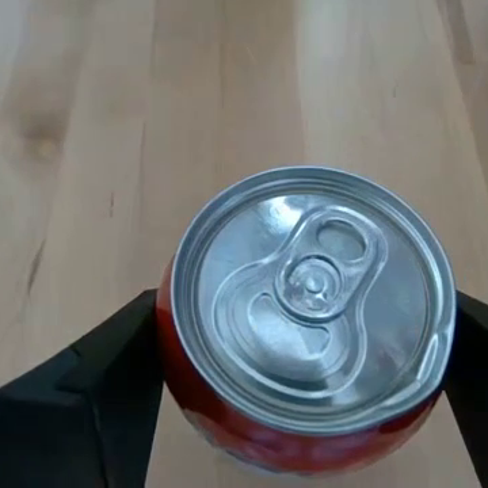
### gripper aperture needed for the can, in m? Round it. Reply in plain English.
About 0.06 metres.

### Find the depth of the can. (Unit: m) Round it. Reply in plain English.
The camera is 0.08 metres from the can.

